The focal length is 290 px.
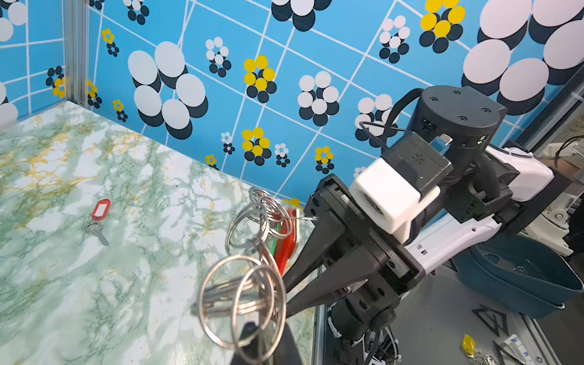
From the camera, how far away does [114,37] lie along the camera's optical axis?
0.650 meters

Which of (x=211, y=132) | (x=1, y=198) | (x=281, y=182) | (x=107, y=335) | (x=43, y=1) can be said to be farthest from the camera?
(x=281, y=182)

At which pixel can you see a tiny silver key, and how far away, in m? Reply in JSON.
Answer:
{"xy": [96, 233], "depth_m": 0.455}

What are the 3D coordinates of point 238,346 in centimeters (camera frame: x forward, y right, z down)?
(7.9, -1.5, 4.1)

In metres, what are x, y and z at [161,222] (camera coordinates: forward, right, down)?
(0.512, -0.235, 0.066)

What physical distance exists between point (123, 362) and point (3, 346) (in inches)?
5.40

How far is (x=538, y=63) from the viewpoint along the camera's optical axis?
0.584m

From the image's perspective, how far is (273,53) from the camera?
2.072ft

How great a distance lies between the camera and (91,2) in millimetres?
607

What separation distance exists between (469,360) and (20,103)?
96.7 centimetres

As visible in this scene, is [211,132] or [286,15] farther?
[211,132]

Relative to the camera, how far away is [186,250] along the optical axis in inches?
19.32

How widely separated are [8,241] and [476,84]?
2.808 ft

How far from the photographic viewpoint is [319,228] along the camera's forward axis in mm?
245

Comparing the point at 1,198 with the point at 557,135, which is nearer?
the point at 1,198

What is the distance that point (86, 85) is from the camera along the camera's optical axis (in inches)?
27.73

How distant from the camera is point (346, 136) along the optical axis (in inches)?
28.56

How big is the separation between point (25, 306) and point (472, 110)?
1.754 ft
